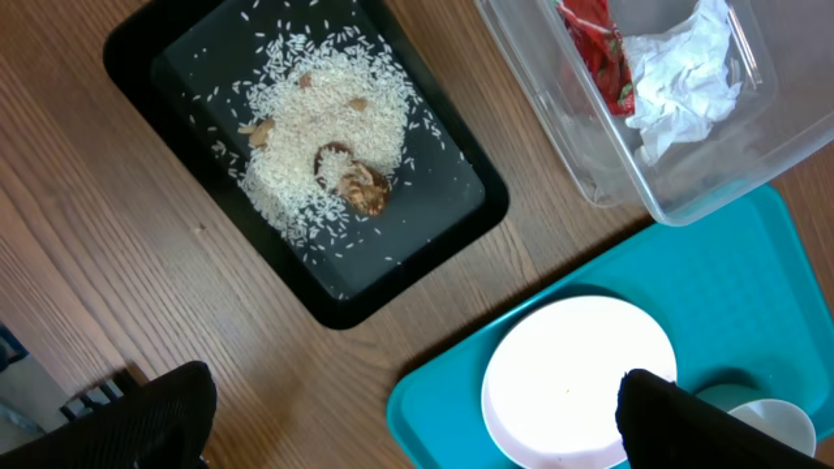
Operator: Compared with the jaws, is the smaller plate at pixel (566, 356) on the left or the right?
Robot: right
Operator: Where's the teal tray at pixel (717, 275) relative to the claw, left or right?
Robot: right
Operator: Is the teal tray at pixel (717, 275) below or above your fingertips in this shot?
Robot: above
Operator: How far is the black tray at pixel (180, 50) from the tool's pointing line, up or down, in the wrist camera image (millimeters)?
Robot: up: 59
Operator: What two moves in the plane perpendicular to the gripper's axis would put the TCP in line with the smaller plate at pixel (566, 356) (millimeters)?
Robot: right: 140, down: 208
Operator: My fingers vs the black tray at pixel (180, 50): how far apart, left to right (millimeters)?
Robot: left: 183
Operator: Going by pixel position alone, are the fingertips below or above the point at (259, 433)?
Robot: above
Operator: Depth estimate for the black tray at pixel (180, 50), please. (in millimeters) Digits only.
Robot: 321
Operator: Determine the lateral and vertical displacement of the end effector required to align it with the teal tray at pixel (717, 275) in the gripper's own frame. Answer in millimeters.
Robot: right: 285, down: 138
